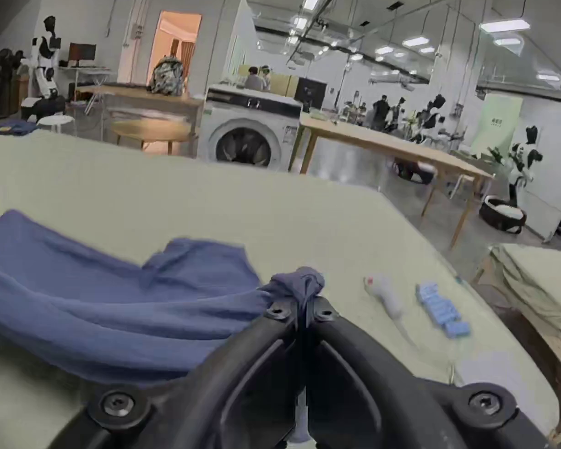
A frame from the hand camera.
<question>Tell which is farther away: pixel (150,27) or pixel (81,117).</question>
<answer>Pixel (150,27).</answer>
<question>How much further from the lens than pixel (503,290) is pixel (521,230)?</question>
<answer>~1.67 m.</answer>
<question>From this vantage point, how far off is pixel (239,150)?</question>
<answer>~1.58 m.</answer>
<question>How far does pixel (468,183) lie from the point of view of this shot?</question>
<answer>~3.64 m.</answer>
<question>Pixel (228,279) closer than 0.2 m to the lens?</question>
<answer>No.</answer>
